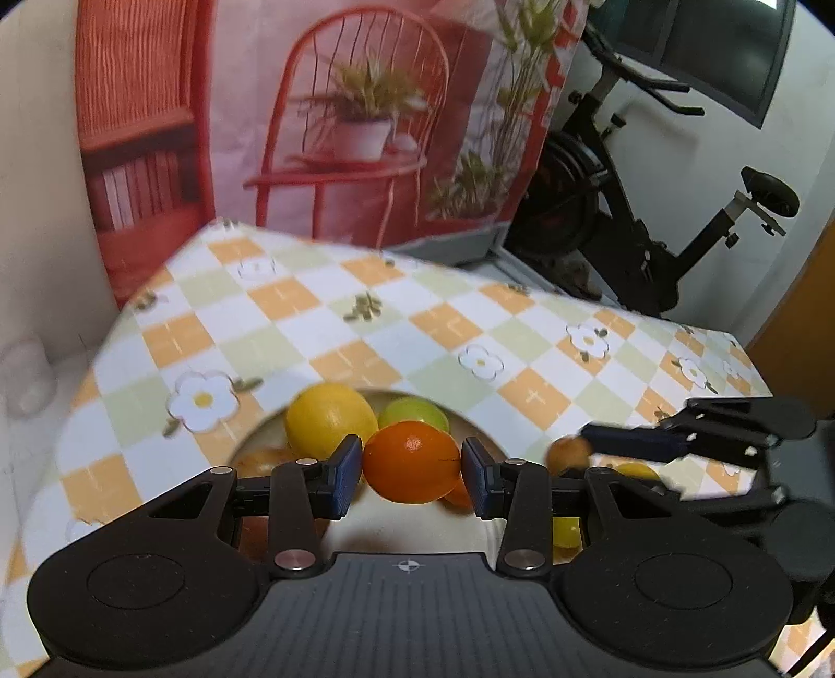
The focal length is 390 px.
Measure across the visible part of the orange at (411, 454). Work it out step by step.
Actual size ≈ 3.5 cm
Edges: (411, 420), (411, 504)
Apparent size = 504 − 420 = 84 px
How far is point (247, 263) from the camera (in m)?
0.388
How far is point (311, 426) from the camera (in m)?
0.209
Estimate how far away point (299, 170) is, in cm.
67.2
